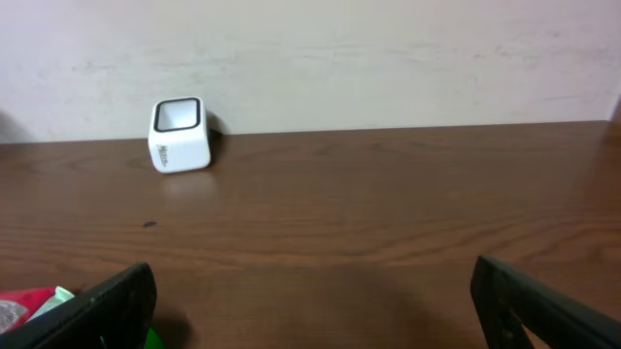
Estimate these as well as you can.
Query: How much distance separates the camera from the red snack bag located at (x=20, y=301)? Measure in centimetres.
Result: 26cm.
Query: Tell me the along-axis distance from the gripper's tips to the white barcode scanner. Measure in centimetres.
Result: 39cm.
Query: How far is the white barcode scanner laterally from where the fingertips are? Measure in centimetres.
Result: 20cm to the left.
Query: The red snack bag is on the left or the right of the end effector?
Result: Left.
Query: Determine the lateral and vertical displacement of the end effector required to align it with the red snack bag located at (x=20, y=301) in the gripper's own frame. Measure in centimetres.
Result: 24cm to the left, 14cm down.
